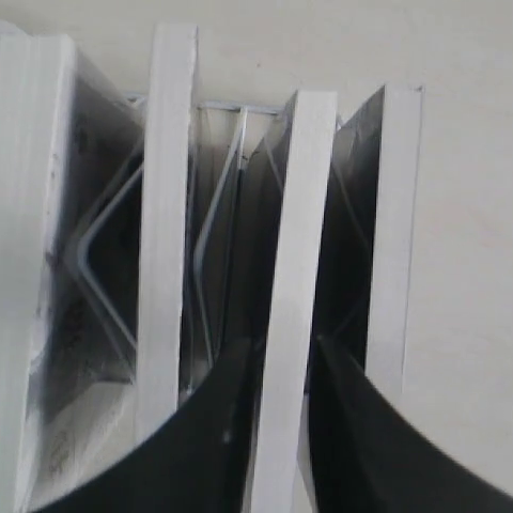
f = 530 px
### Give the along-axis distance from the fingertip plane to the blue book located at 302,214.
Still 0.036 m.

### vertical gripper-frame offset to the blue book located at 302,214?
0.027 m up in the tool frame.

### How much do the fingers need to go left or right to get in line with the blue book located at 302,214?
Around 0.005 m right.

